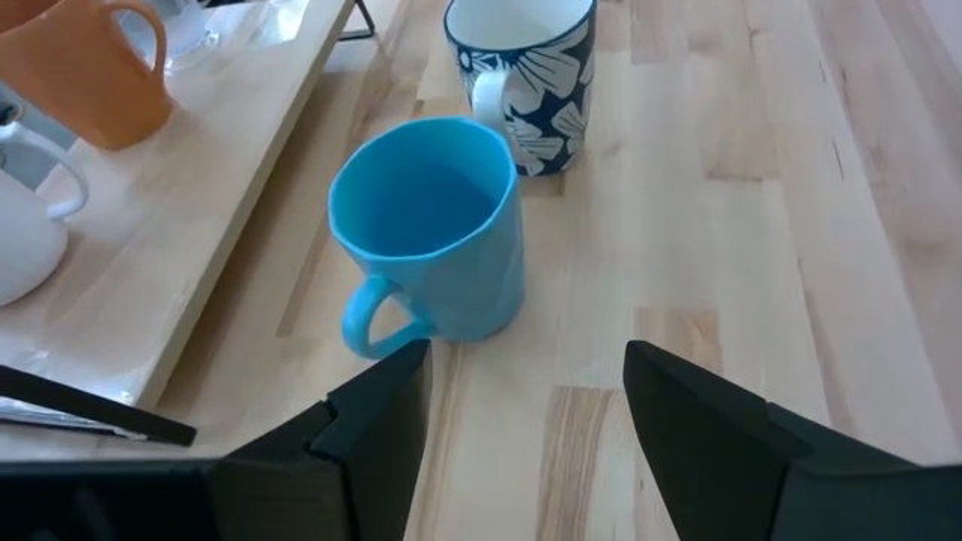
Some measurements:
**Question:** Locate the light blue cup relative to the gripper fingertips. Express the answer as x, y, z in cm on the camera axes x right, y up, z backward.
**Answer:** (-4.5, 6.0, -16.7)

